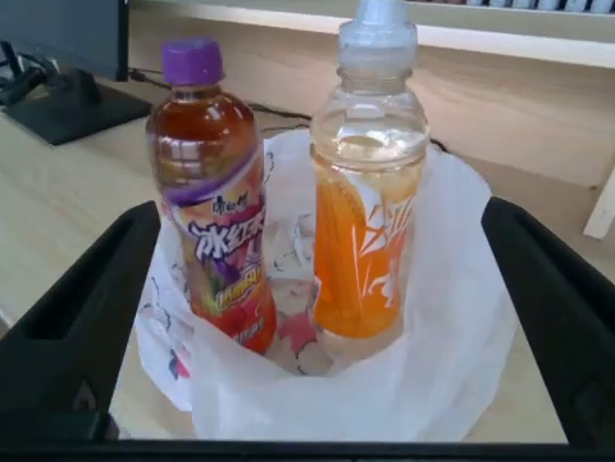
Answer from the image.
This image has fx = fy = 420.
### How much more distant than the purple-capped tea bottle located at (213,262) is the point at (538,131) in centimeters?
Roughly 23.5 cm farther from the camera.

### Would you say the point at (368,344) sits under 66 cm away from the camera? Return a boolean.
True

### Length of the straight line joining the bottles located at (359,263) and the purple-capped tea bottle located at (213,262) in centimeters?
Close to 8.9 cm.

